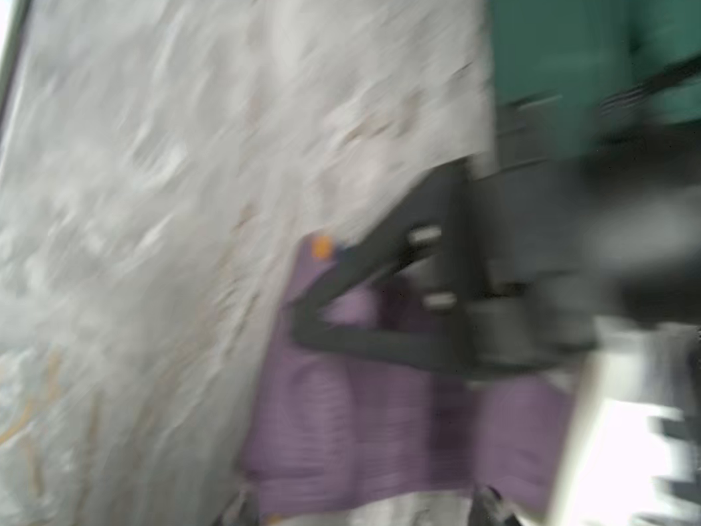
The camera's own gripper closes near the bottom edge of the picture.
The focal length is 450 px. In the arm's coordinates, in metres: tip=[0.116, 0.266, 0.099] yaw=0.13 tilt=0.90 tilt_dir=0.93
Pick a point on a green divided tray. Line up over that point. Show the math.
Green divided tray: pixel (584, 52)
Going straight down, the gripper lands at: (197, 439)
Gap right in the picture: about 0.178 m
Gap up in the picture: about 0.176 m
Picture right, in the arm's axes = (cos(yaw), sin(yaw)) = (cos(0.13), sin(0.13)) = (0.992, 0.130)
Picture up, in the arm's axes = (-sin(yaw), cos(yaw)) = (-0.130, 0.992)
Move = gap right * picture right + gap up * picture up = 0.178 * (0.992, 0.130) + 0.176 * (-0.130, 0.992) = (0.154, 0.198) m
New position = tip + move = (0.116, 0.266) + (0.154, 0.198) = (0.270, 0.464) m
Distance to move = sqrt(0.154^2 + 0.198^2) = 0.251 m
Already lined up (within 0.02 m)? 0.251 >= 0.02, so no
